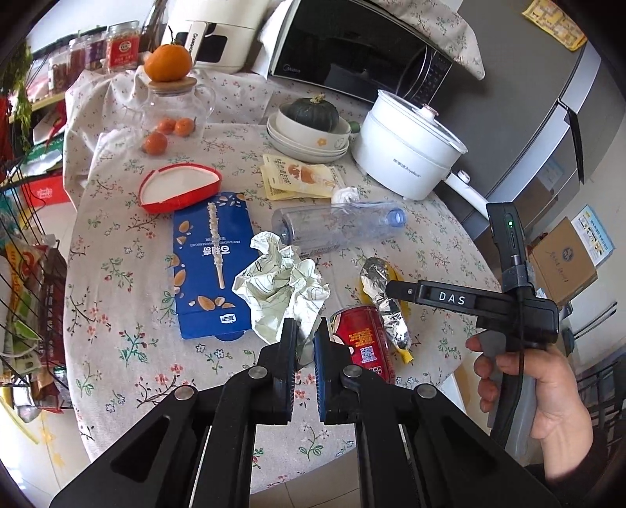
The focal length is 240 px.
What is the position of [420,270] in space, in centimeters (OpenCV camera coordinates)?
(18.9, 1.1, 36.7)

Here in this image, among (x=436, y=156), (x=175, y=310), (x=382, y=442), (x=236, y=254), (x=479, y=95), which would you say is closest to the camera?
(x=382, y=442)

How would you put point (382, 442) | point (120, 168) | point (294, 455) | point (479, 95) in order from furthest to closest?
point (479, 95) → point (120, 168) → point (294, 455) → point (382, 442)

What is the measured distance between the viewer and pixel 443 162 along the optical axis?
0.395 metres

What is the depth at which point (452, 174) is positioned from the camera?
0.461m

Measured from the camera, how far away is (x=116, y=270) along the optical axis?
0.201 meters

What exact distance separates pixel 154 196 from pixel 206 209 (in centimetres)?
9.1

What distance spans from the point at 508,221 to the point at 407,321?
193 millimetres

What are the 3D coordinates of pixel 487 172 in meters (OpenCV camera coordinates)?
(0.553, -0.278, 0.540)

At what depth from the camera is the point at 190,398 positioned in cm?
6.3

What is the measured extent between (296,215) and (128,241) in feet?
0.663

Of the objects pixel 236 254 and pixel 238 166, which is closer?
pixel 236 254

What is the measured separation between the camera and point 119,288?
0.633ft

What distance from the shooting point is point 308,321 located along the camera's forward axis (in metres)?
0.120

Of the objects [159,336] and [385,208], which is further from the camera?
[385,208]

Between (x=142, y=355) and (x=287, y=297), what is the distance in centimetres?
15.5

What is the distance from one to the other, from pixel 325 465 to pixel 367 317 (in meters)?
0.154

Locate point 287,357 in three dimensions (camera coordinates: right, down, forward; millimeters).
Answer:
(-8, 37, 91)

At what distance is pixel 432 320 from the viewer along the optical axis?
12.27 inches

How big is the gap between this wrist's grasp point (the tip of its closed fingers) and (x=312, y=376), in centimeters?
11.5

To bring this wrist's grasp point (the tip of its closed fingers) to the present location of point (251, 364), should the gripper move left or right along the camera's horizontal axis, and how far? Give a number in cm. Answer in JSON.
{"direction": "left", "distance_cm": 5.0}

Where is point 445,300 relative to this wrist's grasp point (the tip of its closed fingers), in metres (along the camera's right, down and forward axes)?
(0.103, -0.008, 0.024)

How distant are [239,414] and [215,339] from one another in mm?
165

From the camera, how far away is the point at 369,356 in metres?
0.197

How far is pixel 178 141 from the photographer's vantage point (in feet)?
1.181

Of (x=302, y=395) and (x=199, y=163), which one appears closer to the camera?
(x=302, y=395)

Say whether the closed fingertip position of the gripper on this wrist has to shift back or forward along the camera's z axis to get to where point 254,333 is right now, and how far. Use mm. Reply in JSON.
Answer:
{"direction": "forward", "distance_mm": 93}
